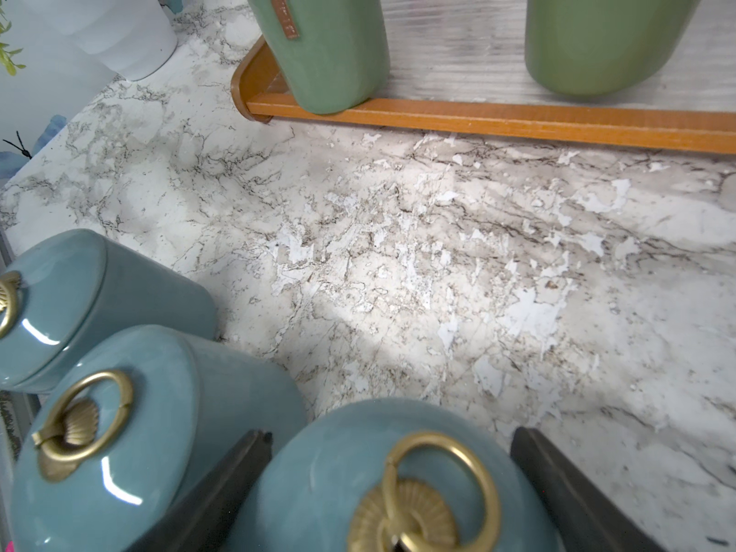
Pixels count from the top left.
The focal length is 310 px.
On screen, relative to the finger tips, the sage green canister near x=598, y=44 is higher.
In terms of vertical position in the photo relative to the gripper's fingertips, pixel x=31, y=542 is further down.
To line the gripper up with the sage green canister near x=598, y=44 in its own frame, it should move 3.9 inches to the right and 4.4 inches up.
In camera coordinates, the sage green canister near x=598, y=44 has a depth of 5.6 inches.
